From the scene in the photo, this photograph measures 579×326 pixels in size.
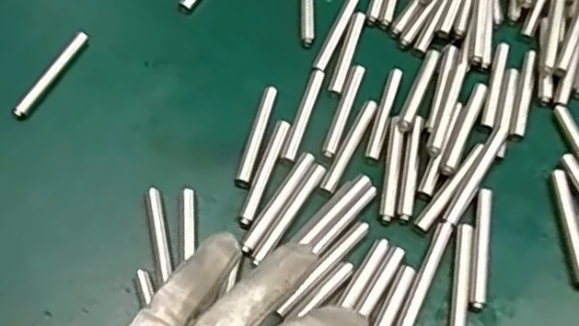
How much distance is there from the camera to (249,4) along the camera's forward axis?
1.314 ft

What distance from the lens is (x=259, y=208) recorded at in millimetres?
326

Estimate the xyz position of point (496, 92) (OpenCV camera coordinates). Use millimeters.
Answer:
(109, -37, 360)

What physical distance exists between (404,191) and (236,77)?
11.1 cm

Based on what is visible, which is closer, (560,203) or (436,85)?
(560,203)

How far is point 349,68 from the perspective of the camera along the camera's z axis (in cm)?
37.0

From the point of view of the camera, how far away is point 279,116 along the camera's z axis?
353mm

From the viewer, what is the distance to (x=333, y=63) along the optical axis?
0.37 meters

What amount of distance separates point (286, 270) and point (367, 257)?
0.201 feet

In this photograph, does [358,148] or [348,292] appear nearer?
[348,292]

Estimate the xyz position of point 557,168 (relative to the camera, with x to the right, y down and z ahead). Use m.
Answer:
(0.132, 0.003, 0.337)

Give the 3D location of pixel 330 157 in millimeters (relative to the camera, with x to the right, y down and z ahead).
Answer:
(21, -3, 342)

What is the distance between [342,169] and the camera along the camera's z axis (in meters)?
0.34

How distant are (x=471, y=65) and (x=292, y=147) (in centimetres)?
11.0

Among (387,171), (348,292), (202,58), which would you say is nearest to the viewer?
(348,292)

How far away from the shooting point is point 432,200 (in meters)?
0.33

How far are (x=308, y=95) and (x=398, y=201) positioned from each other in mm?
76

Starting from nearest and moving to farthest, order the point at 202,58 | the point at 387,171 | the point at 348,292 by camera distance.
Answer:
the point at 348,292
the point at 387,171
the point at 202,58

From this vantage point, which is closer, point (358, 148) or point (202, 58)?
point (358, 148)

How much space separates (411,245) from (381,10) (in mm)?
146

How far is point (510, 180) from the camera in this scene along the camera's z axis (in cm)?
33.5

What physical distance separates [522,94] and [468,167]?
0.06m

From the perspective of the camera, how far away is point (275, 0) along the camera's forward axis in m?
0.40
